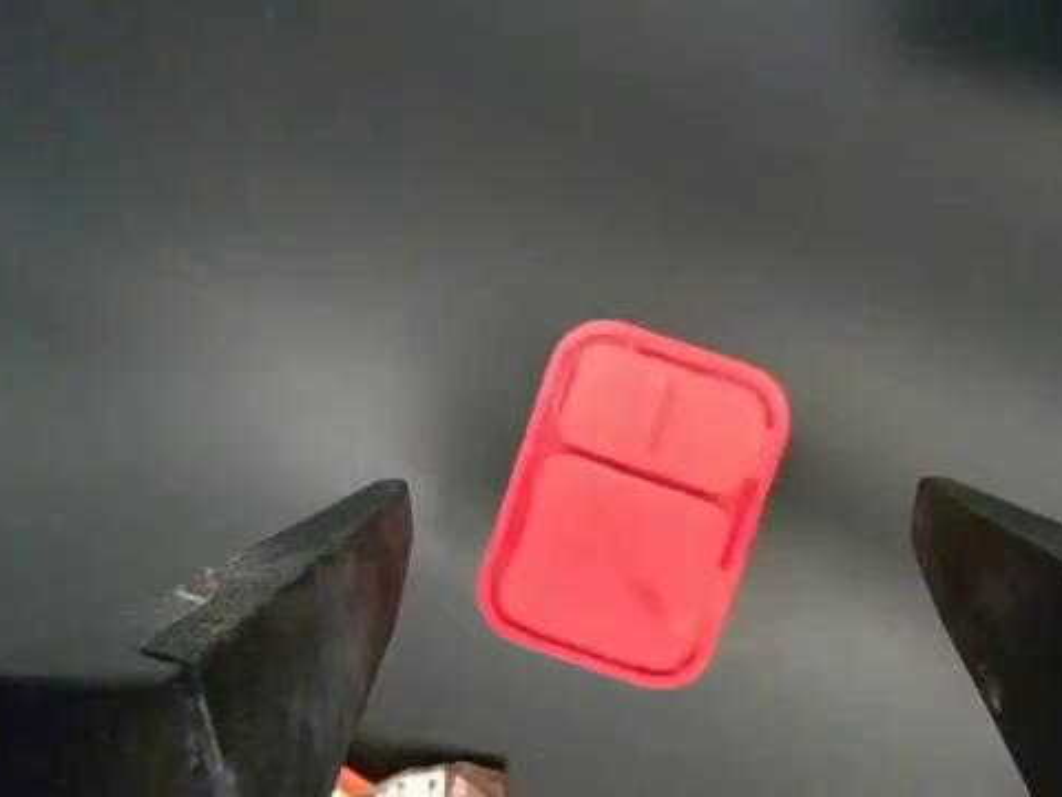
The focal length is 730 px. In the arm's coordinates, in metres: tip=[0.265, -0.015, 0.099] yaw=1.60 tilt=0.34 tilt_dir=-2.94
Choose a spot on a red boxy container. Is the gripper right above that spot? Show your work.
Red boxy container: pixel (656, 430)
Spot straight below the gripper: (674, 478)
Offset right in the picture ≈ -0.004 m
Offset up in the picture ≈ 0.009 m
Picture right, in the arm's axes = (cos(yaw), sin(yaw)) = (cos(1.60), sin(1.60)) = (-0.029, 1.000)
Picture up, in the arm's axes = (-sin(yaw), cos(yaw)) = (-1.000, -0.029)
Move = offset right × picture right + offset up × picture up = -0.004 × (-0.029, 1.000) + 0.009 × (-1.000, -0.029) = (-0.009, -0.004) m
Goal = tip + move = (0.265, -0.015) + (-0.009, -0.004) = (0.256, -0.019) m
Length of the move = √((-0.009)² + (-0.004)²) = 0.010 m
Lined up (within 0.02 m)? 0.010 < 0.02, so yes
